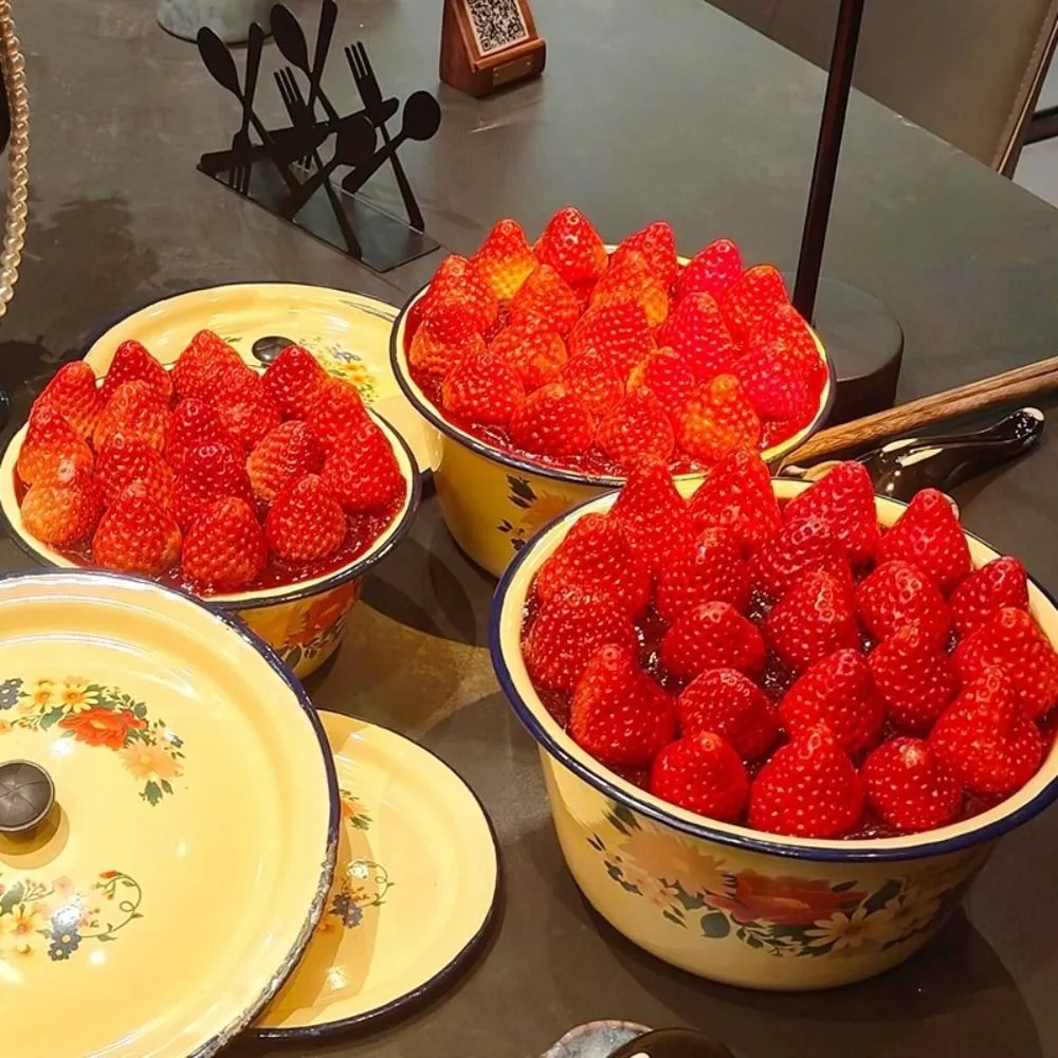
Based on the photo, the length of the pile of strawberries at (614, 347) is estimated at 6 inches.
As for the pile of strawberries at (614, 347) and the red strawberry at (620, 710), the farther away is the pile of strawberries.
